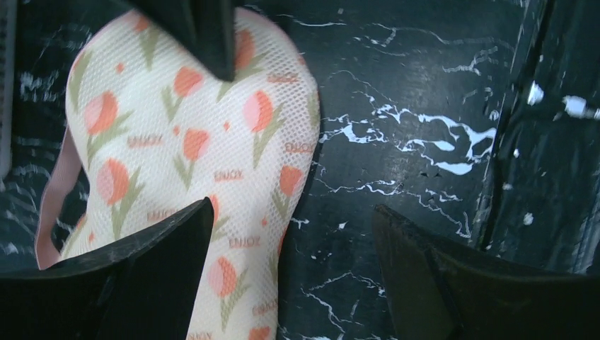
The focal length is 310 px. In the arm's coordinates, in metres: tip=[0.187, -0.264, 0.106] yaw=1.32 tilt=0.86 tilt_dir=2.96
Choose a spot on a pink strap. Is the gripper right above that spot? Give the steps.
Pink strap: pixel (67, 168)
Where the gripper would land: (300, 197)
Offset right in the image ≈ -0.207 m
Offset up in the image ≈ 0.020 m
Image right, in the arm's axes = (cos(yaw), sin(yaw)) = (cos(1.32), sin(1.32)) = (0.248, 0.969)
Image up, in the arm's axes = (-sin(yaw), cos(yaw)) = (-0.969, 0.248)
Move = offset right * image right + offset up * image up = -0.207 * (0.248, 0.969) + 0.020 * (-0.969, 0.248) = (-0.071, -0.196) m
Target = tip + move = (0.187, -0.264) + (-0.071, -0.196) = (0.116, -0.460) m
Distance to move = sqrt((-0.071)^2 + (-0.196)^2) = 0.208 m
Lined up (within 0.02 m)? 0.208 >= 0.02, so no
